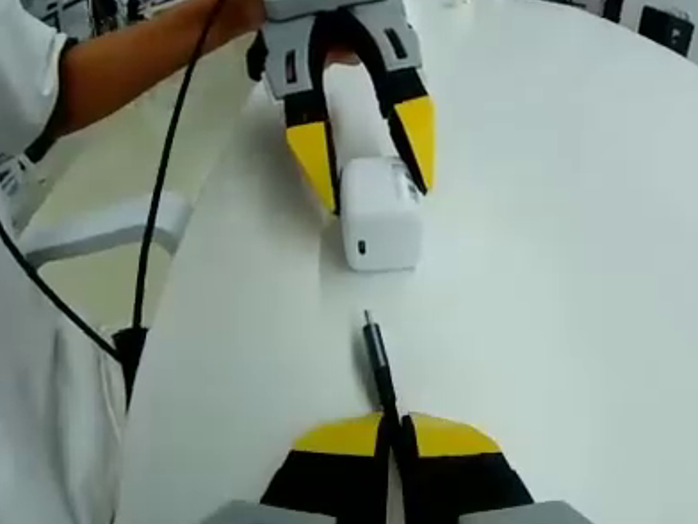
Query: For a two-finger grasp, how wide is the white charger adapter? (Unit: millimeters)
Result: Around 35 mm.
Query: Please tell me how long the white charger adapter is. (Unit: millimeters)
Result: Around 56 mm.
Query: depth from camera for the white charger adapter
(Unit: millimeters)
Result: Around 167 mm.
